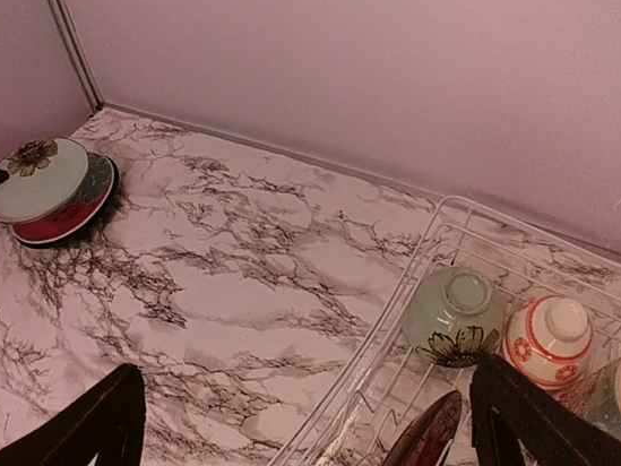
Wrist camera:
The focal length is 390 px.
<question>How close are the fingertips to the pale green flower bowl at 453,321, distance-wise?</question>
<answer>roughly 0.299 m</answer>
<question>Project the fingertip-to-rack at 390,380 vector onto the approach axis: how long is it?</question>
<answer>roughly 0.190 m</answer>
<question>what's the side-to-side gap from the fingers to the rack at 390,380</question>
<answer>right: 0.096 m</answer>
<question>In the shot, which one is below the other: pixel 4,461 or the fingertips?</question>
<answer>pixel 4,461</answer>
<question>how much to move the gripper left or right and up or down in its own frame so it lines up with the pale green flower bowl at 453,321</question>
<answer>right: 0.147 m and down: 0.176 m</answer>
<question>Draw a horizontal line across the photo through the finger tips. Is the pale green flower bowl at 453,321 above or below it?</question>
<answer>above</answer>
